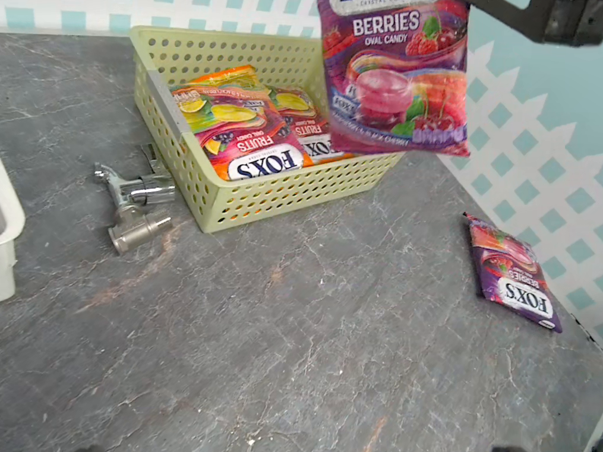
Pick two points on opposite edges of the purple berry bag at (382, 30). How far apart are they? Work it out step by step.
Actual size ≈ 11.3 cm
Edge pixels: (321, 29), (467, 33)
Size in pixels = √((467 − 321)² + (33 − 29)²) = 146 px
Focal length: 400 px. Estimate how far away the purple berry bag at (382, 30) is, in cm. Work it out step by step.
Depth = focal length × actual size ÷ size in pixels = 400 × 11.3 ÷ 146 = 31.0 cm
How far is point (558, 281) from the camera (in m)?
0.677
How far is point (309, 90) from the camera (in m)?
0.617
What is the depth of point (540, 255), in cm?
68.9
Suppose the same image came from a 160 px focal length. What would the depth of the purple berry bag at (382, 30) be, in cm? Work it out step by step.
Depth = focal length × actual size ÷ size in pixels = 160 × 11.3 ÷ 146 = 12.4 cm
